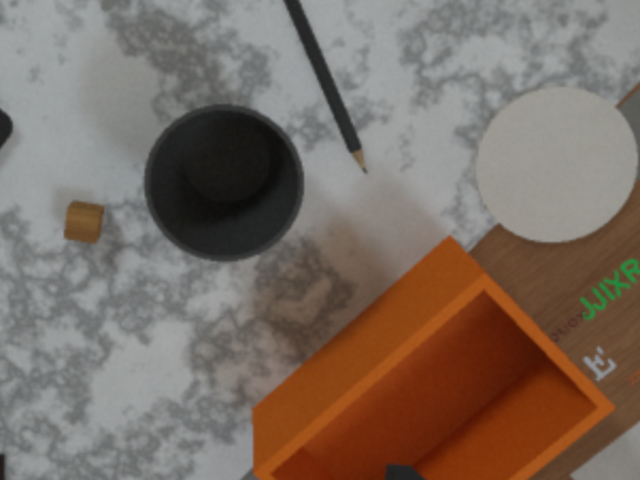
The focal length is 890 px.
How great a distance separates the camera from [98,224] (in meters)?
0.506

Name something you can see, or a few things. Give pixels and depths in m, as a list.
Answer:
- pencil [313,49]: 0.500 m
- cup [224,183]: 0.518 m
- block [83,221]: 0.501 m
- bin [422,413]: 0.565 m
- coaster [556,164]: 0.531 m

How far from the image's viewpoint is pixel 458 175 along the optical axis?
532 mm

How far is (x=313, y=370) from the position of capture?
53.2cm

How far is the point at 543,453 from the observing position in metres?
0.491

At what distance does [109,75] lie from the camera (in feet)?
1.643

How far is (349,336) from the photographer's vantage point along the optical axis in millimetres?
532
